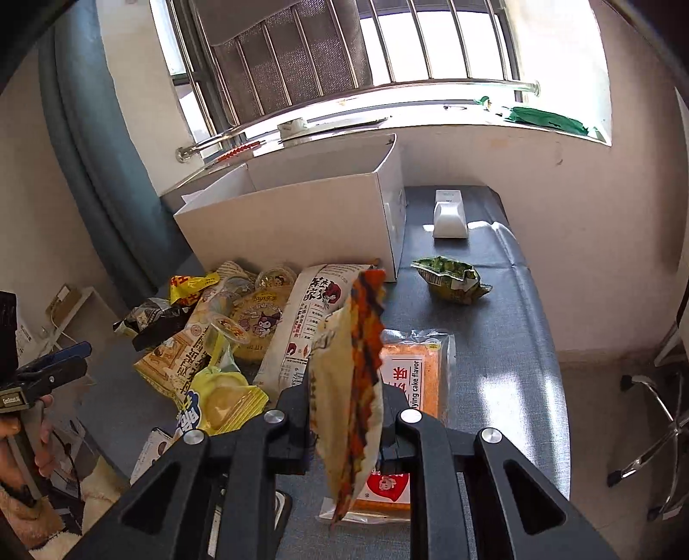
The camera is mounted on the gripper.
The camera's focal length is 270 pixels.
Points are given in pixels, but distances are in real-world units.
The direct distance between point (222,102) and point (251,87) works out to 18.3 cm.
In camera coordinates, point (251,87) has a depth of 73.9 cm.
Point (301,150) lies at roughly 39.3 cm from the camera.
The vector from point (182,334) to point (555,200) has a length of 64.7 cm.
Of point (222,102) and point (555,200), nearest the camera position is point (555,200).
